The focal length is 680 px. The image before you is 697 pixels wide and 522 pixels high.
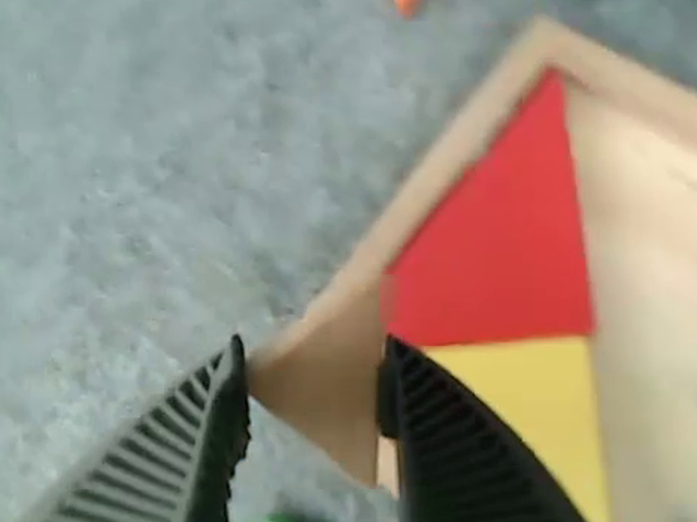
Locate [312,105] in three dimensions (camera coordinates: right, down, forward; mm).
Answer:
(-10, -43, 185)

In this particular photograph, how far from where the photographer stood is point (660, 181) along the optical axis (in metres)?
0.16

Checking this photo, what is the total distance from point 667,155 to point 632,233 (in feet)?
0.06

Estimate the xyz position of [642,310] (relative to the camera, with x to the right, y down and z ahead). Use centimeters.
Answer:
(6.7, 1.1, 15.9)

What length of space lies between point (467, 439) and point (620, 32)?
118 mm

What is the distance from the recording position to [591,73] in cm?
15.7

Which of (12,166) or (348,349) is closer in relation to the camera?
(348,349)

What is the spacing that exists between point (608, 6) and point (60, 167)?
16.5 centimetres

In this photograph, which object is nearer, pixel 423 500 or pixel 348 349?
pixel 423 500

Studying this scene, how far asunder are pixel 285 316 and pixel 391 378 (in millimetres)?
76

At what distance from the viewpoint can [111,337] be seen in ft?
0.66

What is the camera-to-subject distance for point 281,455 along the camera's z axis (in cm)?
18.0

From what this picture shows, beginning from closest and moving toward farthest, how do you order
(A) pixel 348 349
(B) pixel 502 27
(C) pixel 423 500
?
(C) pixel 423 500
(A) pixel 348 349
(B) pixel 502 27

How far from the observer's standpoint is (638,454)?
0.520 ft

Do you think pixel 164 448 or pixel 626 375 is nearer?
pixel 164 448

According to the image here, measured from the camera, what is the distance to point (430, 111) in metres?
0.18

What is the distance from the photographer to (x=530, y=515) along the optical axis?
8.1 centimetres

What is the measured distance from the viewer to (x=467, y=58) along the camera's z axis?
177 millimetres

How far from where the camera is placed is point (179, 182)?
7.68 inches

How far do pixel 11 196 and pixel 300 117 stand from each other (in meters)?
0.11

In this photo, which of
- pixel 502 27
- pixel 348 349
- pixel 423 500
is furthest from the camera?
pixel 502 27

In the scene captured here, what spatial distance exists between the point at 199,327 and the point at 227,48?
81 millimetres

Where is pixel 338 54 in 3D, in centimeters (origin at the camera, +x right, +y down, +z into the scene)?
(-0.3, -5.7, 18.5)
